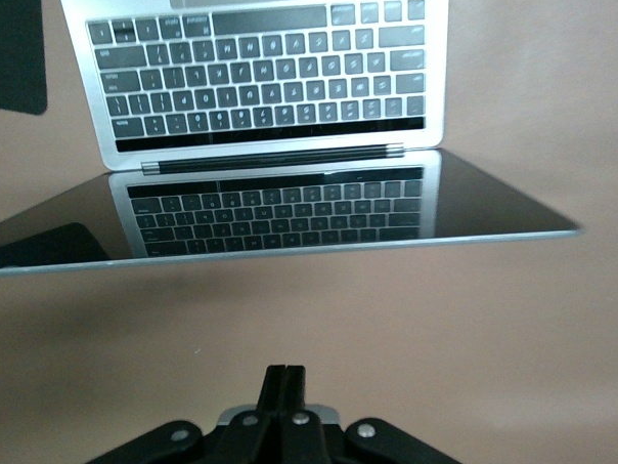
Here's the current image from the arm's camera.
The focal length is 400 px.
what depth is pixel [316, 293] at
Tell me briefly.
=> 16.1 inches from the camera.
How far into the scene is pixel [292, 244], counting from the camera? Tell me briefly.
=> Looks like 8.1 inches.
Range to pixel [554, 255]? Tell me briefly.
=> I'd estimate 15.7 inches.
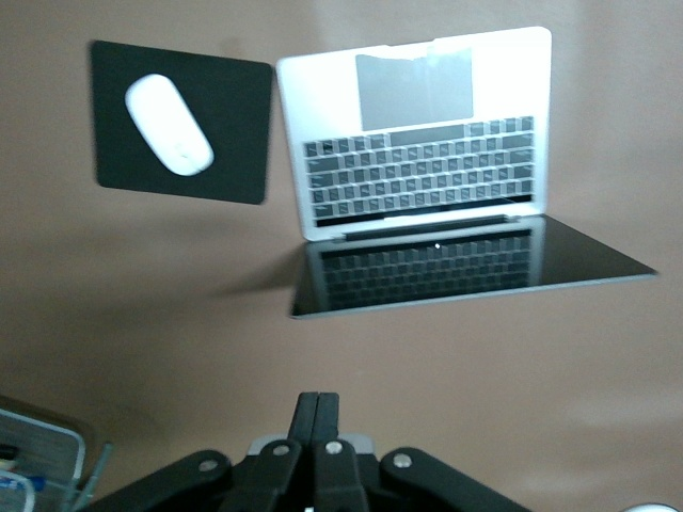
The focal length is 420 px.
what depth is pixel [211, 456] at
Tell me briefly.
=> 4.4 inches from the camera.
How far into the scene is pixel [236, 390], counting from the camera? Tell me briefly.
=> Looks like 23.2 inches.
Range to pixel [280, 83]? Tell me briefly.
=> I'd estimate 18.4 inches.
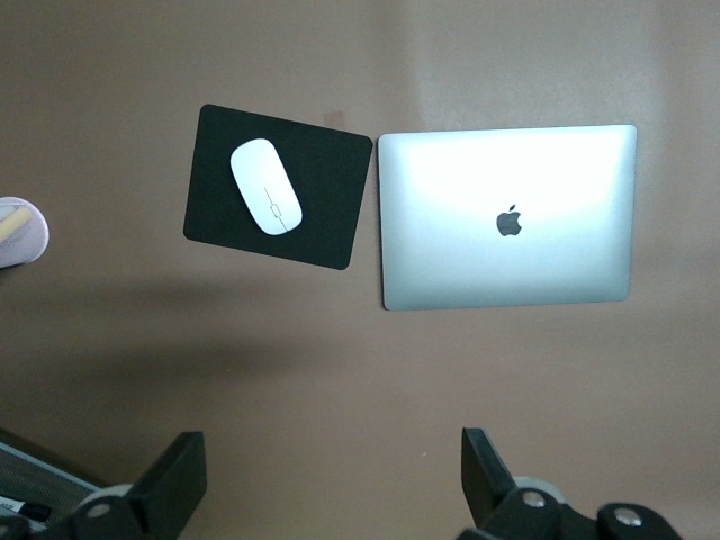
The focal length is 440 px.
what depth is pixel [650, 115] at
Tell me briefly.
=> 20.0 inches from the camera.
How far into the scene is pixel [226, 41], counting from the camera? Tell me briefly.
=> Looks like 19.5 inches.
Range to pixel [476, 73]? Tell me briefly.
=> I'd estimate 19.8 inches.
